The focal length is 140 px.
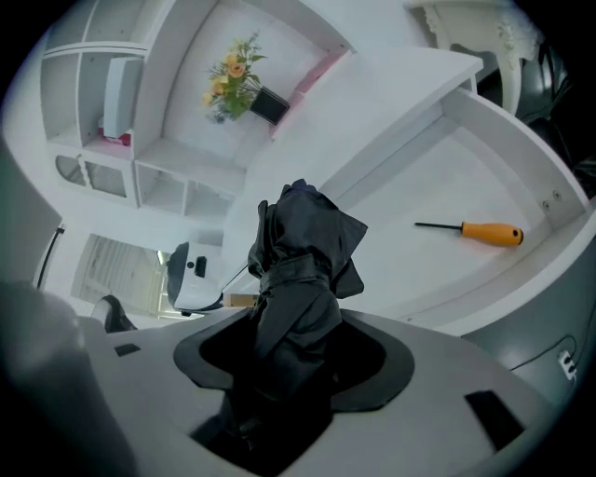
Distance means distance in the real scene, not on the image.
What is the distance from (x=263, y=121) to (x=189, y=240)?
1236 millimetres

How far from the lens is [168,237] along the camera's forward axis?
1.08 meters

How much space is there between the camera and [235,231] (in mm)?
566

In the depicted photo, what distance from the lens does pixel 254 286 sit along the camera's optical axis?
57.1cm

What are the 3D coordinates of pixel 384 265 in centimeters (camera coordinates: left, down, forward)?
(-15.4, 5.0, 22.5)

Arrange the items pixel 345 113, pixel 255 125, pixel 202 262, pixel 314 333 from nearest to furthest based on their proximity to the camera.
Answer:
pixel 314 333 < pixel 345 113 < pixel 255 125 < pixel 202 262

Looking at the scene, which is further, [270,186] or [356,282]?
[270,186]

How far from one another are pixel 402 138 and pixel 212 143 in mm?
776

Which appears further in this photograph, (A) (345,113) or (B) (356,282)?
(A) (345,113)

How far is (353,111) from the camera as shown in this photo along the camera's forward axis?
178 millimetres

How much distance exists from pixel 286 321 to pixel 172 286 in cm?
112.2

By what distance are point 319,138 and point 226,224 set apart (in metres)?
0.69

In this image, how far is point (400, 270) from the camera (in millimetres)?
201

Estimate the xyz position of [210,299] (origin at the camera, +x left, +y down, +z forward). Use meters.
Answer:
(0.608, 0.436, 0.863)

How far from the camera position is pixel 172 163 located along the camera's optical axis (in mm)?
440

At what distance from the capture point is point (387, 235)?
0.23 meters

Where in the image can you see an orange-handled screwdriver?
(477, 232)

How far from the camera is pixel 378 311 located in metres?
0.21

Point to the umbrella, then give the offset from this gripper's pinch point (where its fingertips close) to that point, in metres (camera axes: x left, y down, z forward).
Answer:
(301, 265), offset (-0.010, -0.034, -0.012)
